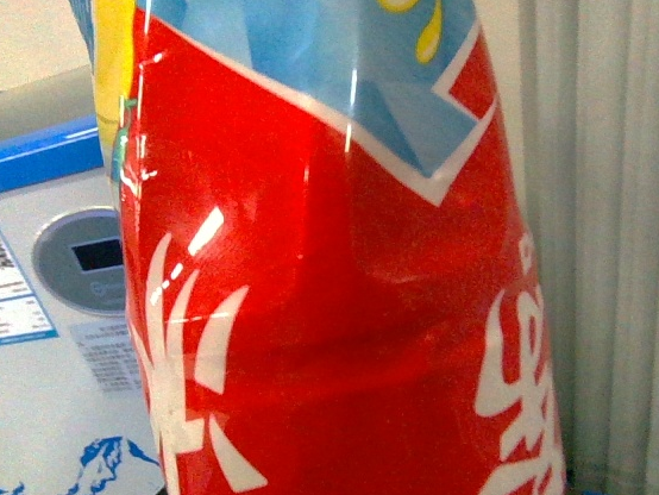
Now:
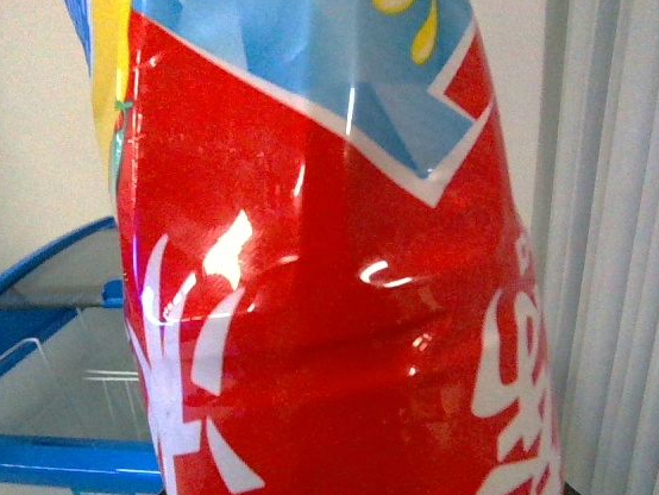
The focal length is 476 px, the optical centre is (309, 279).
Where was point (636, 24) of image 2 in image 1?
out of view
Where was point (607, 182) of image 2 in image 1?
[595, 140]
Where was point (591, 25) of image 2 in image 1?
out of view
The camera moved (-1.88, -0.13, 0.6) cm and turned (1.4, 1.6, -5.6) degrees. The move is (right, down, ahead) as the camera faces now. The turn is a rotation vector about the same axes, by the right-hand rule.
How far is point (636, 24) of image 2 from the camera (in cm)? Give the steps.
In image 1: out of view, so can't triangulate
Estimated depth ≈ 45.5 cm
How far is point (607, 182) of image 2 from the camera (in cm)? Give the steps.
In image 1: (595, 140)
Lens distortion: small
Without the rotation = (595, 140) rotated by (-1.4, -1.6, 5.6) degrees = (587, 182)
Disparity in x = 587 - 607 = -20 px
Pixels from centre = 587 - 309 = 278 px
Depth = (focal length · move right - pixels from centre · move ahead) / disparity = (476 · (-1.88) - 278 · 0.6) / (-20) = (-894.88 - 166.8) / (-20) = -1061.68 / (-20) = 53.1 cm
